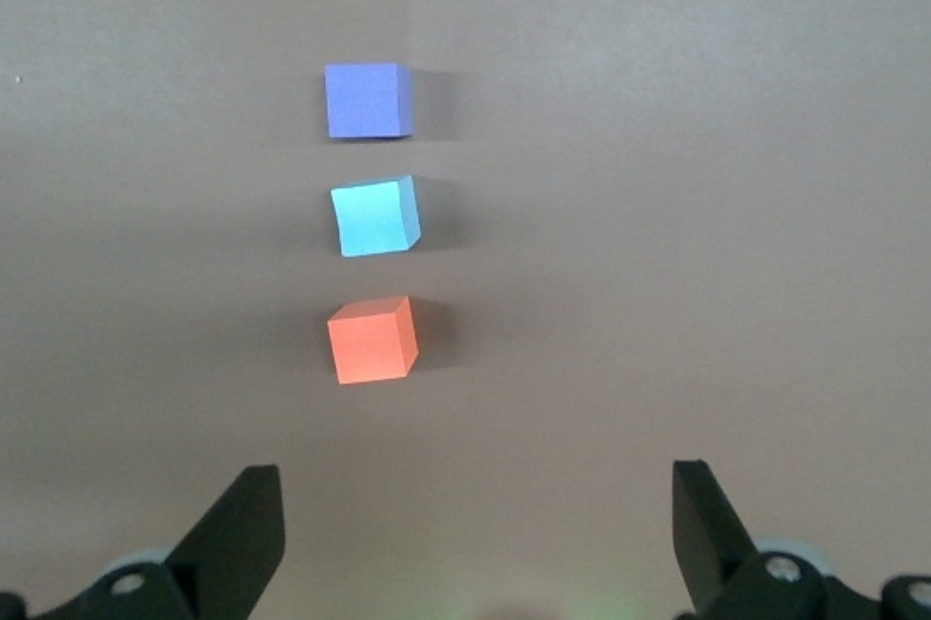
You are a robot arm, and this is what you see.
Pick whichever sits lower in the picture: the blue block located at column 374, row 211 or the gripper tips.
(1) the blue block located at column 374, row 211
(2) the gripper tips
(2) the gripper tips
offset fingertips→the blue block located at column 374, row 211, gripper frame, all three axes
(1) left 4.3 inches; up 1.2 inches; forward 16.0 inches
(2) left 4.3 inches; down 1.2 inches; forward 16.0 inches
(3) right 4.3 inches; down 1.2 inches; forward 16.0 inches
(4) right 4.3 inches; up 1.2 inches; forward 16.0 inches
(1) left 4.3 inches; up 1.2 inches; forward 16.0 inches
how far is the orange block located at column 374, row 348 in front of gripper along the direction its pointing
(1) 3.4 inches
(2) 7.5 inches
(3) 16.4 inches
(3) 16.4 inches
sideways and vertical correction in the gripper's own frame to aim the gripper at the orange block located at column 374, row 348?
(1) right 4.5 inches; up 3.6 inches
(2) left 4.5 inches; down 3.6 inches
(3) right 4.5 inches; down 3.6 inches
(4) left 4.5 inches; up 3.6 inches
(2) left 4.5 inches; down 3.6 inches
